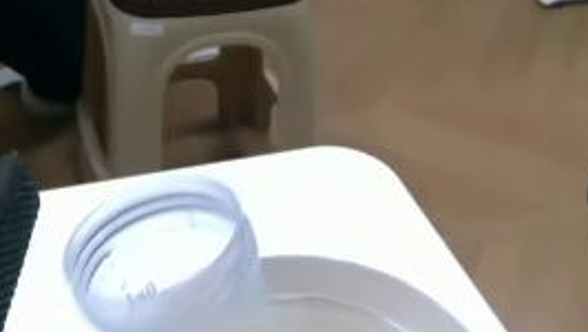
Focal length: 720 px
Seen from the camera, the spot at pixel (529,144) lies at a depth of 1.56 m.
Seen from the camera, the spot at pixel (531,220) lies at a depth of 1.38 m.
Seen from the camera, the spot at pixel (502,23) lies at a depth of 1.97 m.
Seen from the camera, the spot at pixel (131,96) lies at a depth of 1.00 m.
